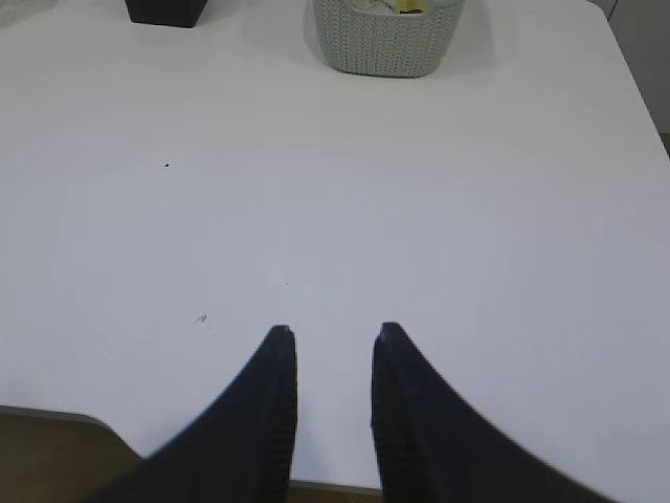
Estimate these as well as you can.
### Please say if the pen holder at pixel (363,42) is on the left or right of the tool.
right

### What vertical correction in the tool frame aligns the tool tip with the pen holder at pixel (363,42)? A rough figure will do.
0.03 m up

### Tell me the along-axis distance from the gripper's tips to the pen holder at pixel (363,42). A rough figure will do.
approximately 0.44 m

